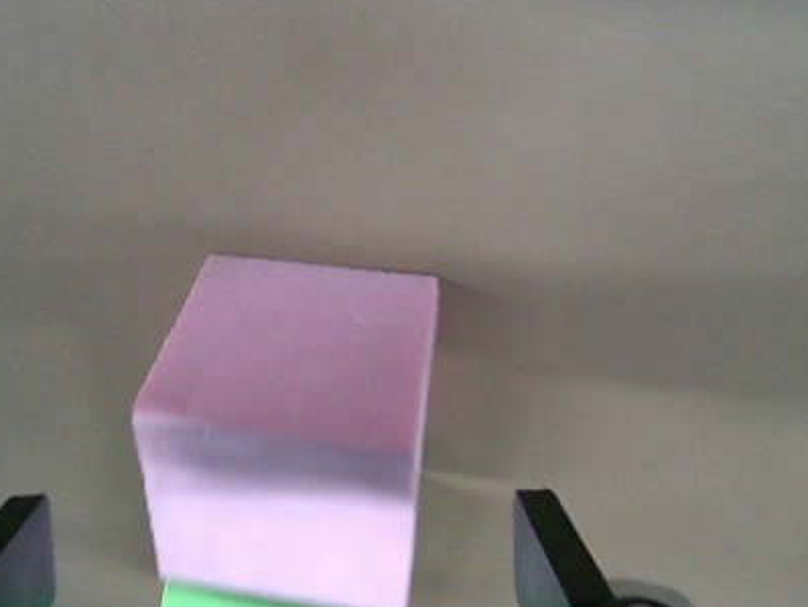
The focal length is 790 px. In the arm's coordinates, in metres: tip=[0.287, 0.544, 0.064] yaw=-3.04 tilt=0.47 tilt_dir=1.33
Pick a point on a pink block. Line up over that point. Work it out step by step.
Pink block: at (289, 425)
Going straight down, the gripper lands at: (290, 488)
Offset right in the image ≈ 0.000 m
Offset up in the image ≈ 0.015 m
Image right, in the arm's axes = (cos(yaw), sin(yaw)) = (cos(-3.04), sin(-3.04)) = (-0.995, -0.101)
Image up, in the arm's axes = (-sin(yaw), cos(yaw)) = (0.101, -0.995)
Move = offset right × image right + offset up × image up = 0.000 × (-0.995, -0.101) + 0.015 × (0.101, -0.995) = (0.002, -0.015) m
Goal = tip + move = (0.287, 0.544) + (0.002, -0.015) = (0.289, 0.529) m
Length of the move = √(0.002² + (-0.015)²) = 0.015 m
Lined up before moving (within 0.02 m)? 0.015 < 0.02, so yes
